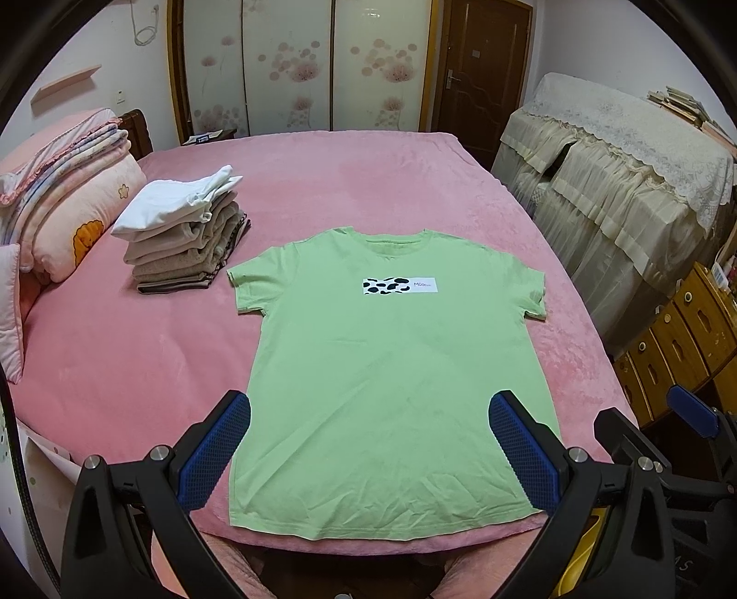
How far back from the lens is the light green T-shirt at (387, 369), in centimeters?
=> I'd say 40.8 cm.
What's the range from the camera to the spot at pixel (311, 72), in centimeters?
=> It's roughly 152.3 cm from the lens.
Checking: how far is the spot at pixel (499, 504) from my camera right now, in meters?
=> Roughly 0.281 m from the viewpoint.
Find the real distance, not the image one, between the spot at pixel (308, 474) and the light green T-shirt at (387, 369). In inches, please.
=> About 7.4 in, straight-line.
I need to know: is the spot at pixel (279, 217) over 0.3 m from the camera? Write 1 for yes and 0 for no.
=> 1
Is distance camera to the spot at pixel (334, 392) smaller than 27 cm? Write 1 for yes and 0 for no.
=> 0
